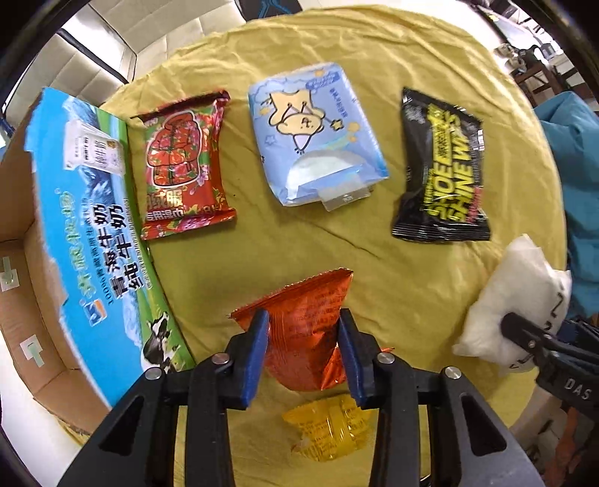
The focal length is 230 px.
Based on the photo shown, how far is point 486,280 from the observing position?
11.1 centimetres

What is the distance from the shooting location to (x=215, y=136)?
0.110m

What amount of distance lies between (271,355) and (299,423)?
7.1 centimetres

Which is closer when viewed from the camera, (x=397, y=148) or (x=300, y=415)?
(x=397, y=148)

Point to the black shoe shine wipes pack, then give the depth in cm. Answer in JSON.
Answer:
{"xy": [444, 169], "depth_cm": 10.6}

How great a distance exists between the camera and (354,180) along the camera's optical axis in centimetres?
10.1

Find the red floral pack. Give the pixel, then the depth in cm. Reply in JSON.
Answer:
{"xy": [184, 165], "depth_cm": 10.7}

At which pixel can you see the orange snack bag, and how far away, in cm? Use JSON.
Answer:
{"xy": [305, 330], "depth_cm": 10.6}

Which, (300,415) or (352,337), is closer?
(352,337)

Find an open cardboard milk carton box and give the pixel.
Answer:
[86, 232]

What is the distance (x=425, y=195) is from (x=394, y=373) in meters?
0.092

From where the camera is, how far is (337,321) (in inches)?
4.22

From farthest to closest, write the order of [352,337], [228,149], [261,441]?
[261,441] > [228,149] > [352,337]

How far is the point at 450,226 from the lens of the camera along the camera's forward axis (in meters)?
0.110

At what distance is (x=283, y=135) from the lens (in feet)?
0.331

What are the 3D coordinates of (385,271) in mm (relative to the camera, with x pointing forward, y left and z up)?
(117, -45, -9)

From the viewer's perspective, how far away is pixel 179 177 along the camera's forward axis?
108 millimetres

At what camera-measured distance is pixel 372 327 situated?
0.400 feet

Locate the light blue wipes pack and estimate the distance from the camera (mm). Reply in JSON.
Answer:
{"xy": [315, 131], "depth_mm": 100}

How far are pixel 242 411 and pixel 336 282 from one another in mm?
119

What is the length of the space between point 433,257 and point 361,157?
6.7cm

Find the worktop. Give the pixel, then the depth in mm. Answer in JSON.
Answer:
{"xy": [374, 270], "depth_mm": 118}

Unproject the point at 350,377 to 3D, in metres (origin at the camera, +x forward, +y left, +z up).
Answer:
(0.077, -0.019, -0.047)
